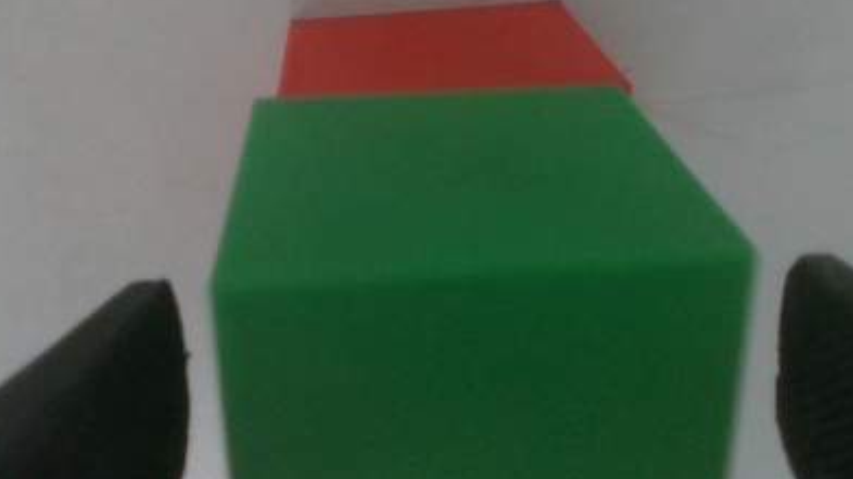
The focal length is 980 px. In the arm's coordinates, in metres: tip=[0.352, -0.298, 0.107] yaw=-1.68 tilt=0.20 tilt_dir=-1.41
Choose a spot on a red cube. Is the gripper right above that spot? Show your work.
Red cube: pixel (444, 48)
Spot straight below the gripper: (416, 163)
Offset right in the image ~ 0.002 m
Offset up in the image ~ 0.026 m
Image right, in the arm's axes = (cos(yaw), sin(yaw)) = (cos(-1.68), sin(-1.68)) = (-0.109, -0.994)
Image up, in the arm's axes = (-sin(yaw), cos(yaw)) = (0.994, -0.109)
Move = offset right * image right + offset up * image up = 0.002 * (-0.109, -0.994) + 0.026 * (0.994, -0.109) = (0.026, -0.005) m
Target = tip + move = (0.352, -0.298) + (0.026, -0.005) = (0.378, -0.303) m
Distance to move = sqrt(0.026**2 + (-0.005)**2) = 0.026 m
Lined up (within 0.02 m)? 0.026 >= 0.02, so no
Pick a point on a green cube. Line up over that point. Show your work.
Green cube: pixel (479, 281)
Spot straight below the gripper: (416, 163)
Offset right in the image ~ -0.008 m (measured in the arm's xy plane; from this camera angle, the point appears right of the landing spot)
Offset up in the image ~ 0.026 m (measured in the arm's xy plane; from this camera angle, the point appears below the landing spot)
Image right, in the arm's axes = (cos(yaw), sin(yaw)) = (cos(-1.68), sin(-1.68)) = (-0.109, -0.994)
Image up, in the arm's axes = (-sin(yaw), cos(yaw)) = (0.994, -0.109)
Move = offset right * image right + offset up * image up = -0.008 * (-0.109, -0.994) + 0.026 * (0.994, -0.109) = (0.027, 0.005) m
Target = tip + move = (0.352, -0.298) + (0.027, 0.005) = (0.379, -0.293) m
Distance to move = sqrt(0.027**2 + 0.005**2) = 0.027 m
Lined up already (within 0.02 m)? 0.027 >= 0.02, so no
